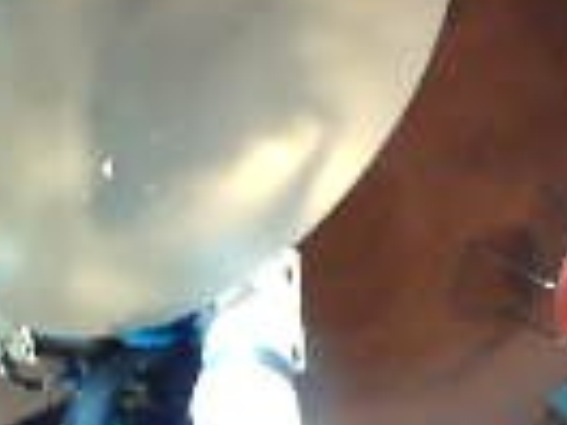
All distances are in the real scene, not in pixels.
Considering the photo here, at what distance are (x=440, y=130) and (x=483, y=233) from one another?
489 millimetres

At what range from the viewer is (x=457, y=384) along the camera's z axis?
1.373 metres

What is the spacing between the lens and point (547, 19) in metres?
0.882

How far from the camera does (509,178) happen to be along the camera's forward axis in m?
1.081

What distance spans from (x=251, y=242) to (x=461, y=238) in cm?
109.5

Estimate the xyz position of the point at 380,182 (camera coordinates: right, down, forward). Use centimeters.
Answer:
(33.2, -10.6, 110.5)

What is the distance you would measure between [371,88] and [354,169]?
86 millimetres

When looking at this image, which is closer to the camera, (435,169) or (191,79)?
(191,79)

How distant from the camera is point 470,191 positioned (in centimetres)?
110.2

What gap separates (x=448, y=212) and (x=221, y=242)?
1041 mm

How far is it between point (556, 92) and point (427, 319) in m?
1.176

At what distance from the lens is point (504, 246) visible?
1.164 m

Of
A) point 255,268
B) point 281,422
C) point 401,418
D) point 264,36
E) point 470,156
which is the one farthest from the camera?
point 401,418

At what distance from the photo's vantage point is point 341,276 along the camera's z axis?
1.200 meters

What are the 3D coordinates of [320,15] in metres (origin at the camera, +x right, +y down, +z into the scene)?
(0.022, -0.191, 0.288)

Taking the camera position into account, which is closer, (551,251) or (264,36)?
(264,36)

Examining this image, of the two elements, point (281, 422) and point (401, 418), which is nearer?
point (281, 422)

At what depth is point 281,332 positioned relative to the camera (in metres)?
0.365

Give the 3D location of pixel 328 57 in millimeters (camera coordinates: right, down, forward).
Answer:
(35, -150, 299)

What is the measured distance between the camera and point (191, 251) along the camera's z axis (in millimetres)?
350

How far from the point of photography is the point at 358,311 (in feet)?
4.074

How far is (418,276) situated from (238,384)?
3.612 ft

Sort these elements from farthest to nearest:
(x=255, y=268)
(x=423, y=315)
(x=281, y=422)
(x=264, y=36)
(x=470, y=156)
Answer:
(x=423, y=315), (x=470, y=156), (x=255, y=268), (x=264, y=36), (x=281, y=422)
